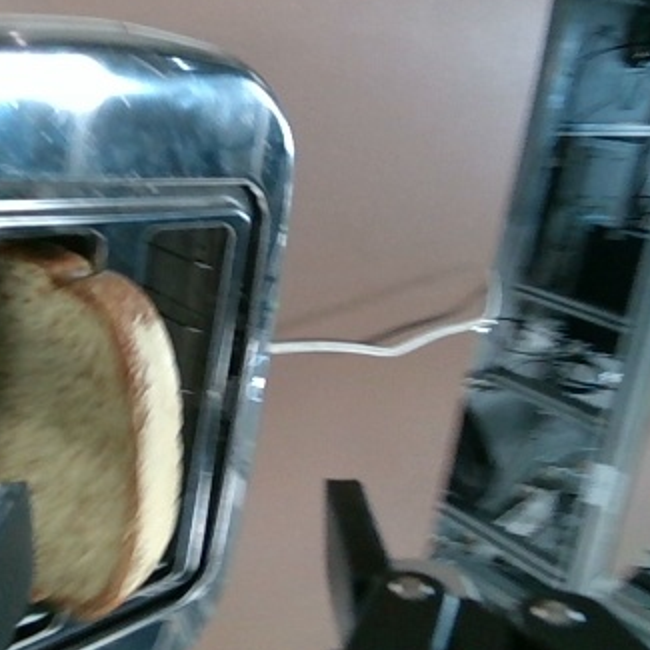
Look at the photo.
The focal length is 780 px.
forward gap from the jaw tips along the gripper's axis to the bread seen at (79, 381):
0.050 meters.
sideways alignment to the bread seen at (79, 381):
0.030 meters to the left.
